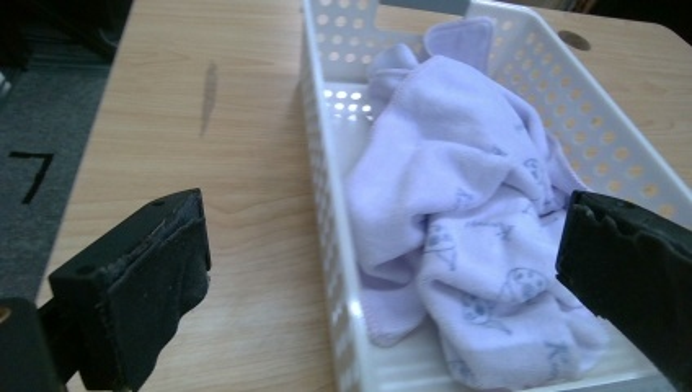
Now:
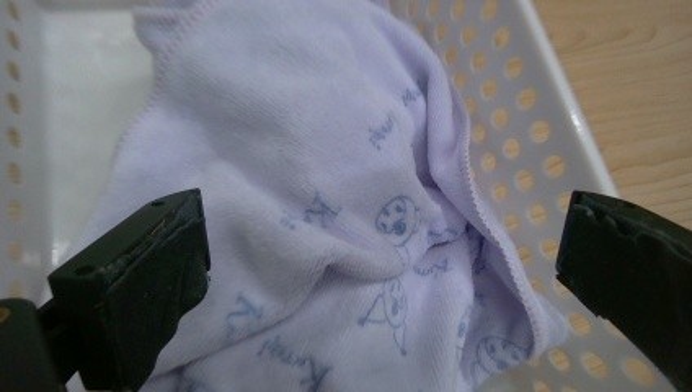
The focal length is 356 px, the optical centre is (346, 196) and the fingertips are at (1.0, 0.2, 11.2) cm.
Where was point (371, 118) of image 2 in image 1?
[513, 120]
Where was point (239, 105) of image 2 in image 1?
[444, 108]
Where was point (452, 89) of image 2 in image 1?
[543, 125]
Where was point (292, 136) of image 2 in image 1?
[477, 121]
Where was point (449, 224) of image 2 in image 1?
[555, 196]
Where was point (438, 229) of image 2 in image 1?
[548, 197]
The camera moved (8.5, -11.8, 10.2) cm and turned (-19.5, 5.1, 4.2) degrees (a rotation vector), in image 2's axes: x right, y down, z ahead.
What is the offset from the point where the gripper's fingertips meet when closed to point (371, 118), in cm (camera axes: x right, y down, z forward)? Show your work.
Match in image 1: (513, 120)
Lens distortion: small
Without the rotation = (513, 120) rotated by (19.5, -5.1, -4.2) degrees = (486, -29)
Parallax in y = -29 - 118 = -147 px
Pixels from centre = -29 - 196 = -225 px
Depth = (focal length · move down - pixels from centre · move ahead) / parallax = (356 · (-11.8) - (-225) · 10.2) / (-147) = (-4200.8 - (-2295)) / (-147) = -1905.8 / (-147) = 13.0 cm
Right of the camera = (x - centre x) · depth / focal length = (371 - 346) · 13.0 / 356 = 0.9 cm
Down from the camera = (y - centre y) · depth / focal length = (118 - 196) · 13.0 / 356 = -2.8 cm
From the fingertips = (right, down, depth) - fingertips = (0.9, -2.8, 13.0) - (1.0, 0.2, 11.2) = (-0.1, -3.0, 1.8) cm
Between the fingers? no
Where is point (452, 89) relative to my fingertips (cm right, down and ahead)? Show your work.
Match in image 1: (543, 125)
Lens distortion: small
Without the rotation = (543, 125) rotated by (19.5, -5.1, -4.2) degrees = (517, -24)
Parallax in y = -24 - 89 = -113 px
Pixels from centre = -24 - 196 = -220 px
Depth = (focal length · move down - pixels from centre · move ahead) / parallax = (356 · (-11.8) - (-220) · 10.2) / (-113) = (-4200.8 - (-2244)) / (-113) = -1956.8 / (-113) = 17.3 cm
Right of the camera = (x - centre x) · depth / focal length = (452 - 346) · 17.3 / 356 = 5.2 cm
Down from the camera = (y - centre y) · depth / focal length = (89 - 196) · 17.3 / 356 = -5.2 cm
From the fingertips = (right, down, depth) - fingertips = (5.2, -5.2, 17.3) - (1.0, 0.2, 11.2) = (4.2, -5.4, 6.1) cm
Between the fingers? no
